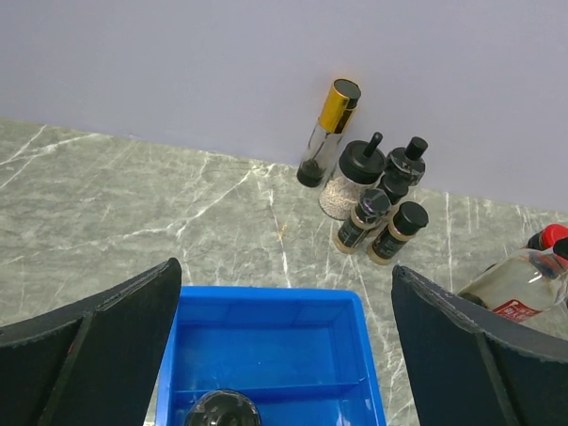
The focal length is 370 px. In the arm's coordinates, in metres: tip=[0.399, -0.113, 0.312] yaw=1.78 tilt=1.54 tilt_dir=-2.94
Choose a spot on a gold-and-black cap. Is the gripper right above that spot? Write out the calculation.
Gold-and-black cap: pixel (345, 93)
Spot straight below the gripper: (225, 386)
Error right in the image ≈ 0.093 m
Error up in the image ≈ 0.340 m
Image right, in the arm's axes = (cos(yaw), sin(yaw)) = (cos(1.78), sin(1.78)) = (-0.208, 0.978)
Image up, in the arm's axes = (-sin(yaw), cos(yaw)) = (-0.978, -0.208)
Move = error right × image right + error up × image up = 0.093 × (-0.208, 0.978) + 0.340 × (-0.978, -0.208) = (-0.352, 0.020) m
New position = tip + move = (0.399, -0.113) + (-0.352, 0.020) = (0.047, -0.093) m
Distance to move = √((-0.352)² + 0.020²) = 0.353 m
Lined up (within 0.02 m)? 0.353 ≥ 0.02, so no
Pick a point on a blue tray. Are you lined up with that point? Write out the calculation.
Blue tray: pixel (287, 347)
Spot straight below the gripper: (225, 386)
Error right in the image ≈ 0.075 m
Error up in the image ≈ 0.076 m
Image right, in the arm's axes = (cos(yaw), sin(yaw)) = (cos(1.78), sin(1.78)) = (-0.208, 0.978)
Image up, in the arm's axes = (-sin(yaw), cos(yaw)) = (-0.978, -0.208)
Move = error right × image right + error up × image up = 0.075 × (-0.208, 0.978) + 0.076 × (-0.978, -0.208) = (-0.090, 0.058) m
New position = tip + move = (0.399, -0.113) + (-0.090, 0.058) = (0.309, -0.055) m
Distance to move = √((-0.090)² + 0.058²) = 0.107 m
Lined up (within 0.02 m)? 0.107 ≥ 0.02, so no
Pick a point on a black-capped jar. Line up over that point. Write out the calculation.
Black-capped jar: pixel (410, 218)
Spot straight below the gripper: (225, 386)
Error right in the image ≈ 0.202 m
Error up in the image ≈ 0.219 m
Image right, in the arm's axes = (cos(yaw), sin(yaw)) = (cos(1.78), sin(1.78)) = (-0.208, 0.978)
Image up, in the arm's axes = (-sin(yaw), cos(yaw)) = (-0.978, -0.208)
Move = error right × image right + error up × image up = 0.202 × (-0.208, 0.978) + 0.219 × (-0.978, -0.208) = (-0.256, 0.152) m
New position = tip + move = (0.399, -0.113) + (-0.256, 0.152) = (0.143, 0.039) m
Distance to move = √((-0.256)² + 0.152²) = 0.298 m
Lined up already (within 0.02 m)? 0.298 ≥ 0.02, so no
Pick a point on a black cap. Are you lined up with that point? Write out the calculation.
Black cap: pixel (362, 159)
Spot straight below the gripper: (225, 386)
Error right in the image ≈ 0.140 m
Error up in the image ≈ 0.300 m
Image right, in the arm's axes = (cos(yaw), sin(yaw)) = (cos(1.78), sin(1.78)) = (-0.208, 0.978)
Image up, in the arm's axes = (-sin(yaw), cos(yaw)) = (-0.978, -0.208)
Move = error right × image right + error up × image up = 0.140 × (-0.208, 0.978) + 0.300 × (-0.978, -0.208) = (-0.323, 0.075) m
New position = tip + move = (0.399, -0.113) + (-0.323, 0.075) = (0.076, -0.038) m
Distance to move = √((-0.323)² + 0.075²) = 0.332 m
Lined up (within 0.02 m)? 0.332 ≥ 0.02, so no
